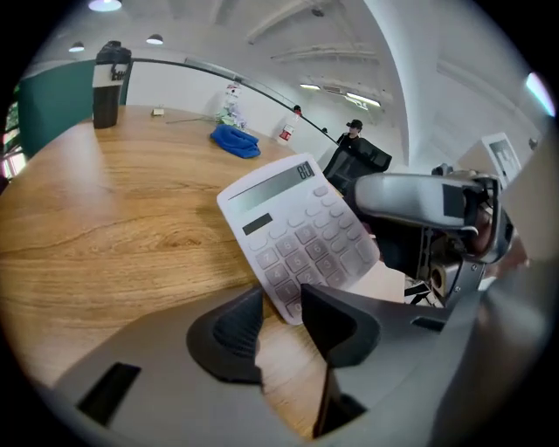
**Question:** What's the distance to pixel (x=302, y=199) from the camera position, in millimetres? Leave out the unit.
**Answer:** 129

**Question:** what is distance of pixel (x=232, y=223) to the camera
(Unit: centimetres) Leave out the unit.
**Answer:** 12.3

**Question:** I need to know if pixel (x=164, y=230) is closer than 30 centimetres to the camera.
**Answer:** Yes.

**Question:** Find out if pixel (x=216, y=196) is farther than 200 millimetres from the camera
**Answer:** No.

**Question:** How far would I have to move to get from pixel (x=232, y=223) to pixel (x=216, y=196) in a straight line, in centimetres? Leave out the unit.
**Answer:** 7.4

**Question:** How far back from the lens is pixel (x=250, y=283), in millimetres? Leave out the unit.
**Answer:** 116

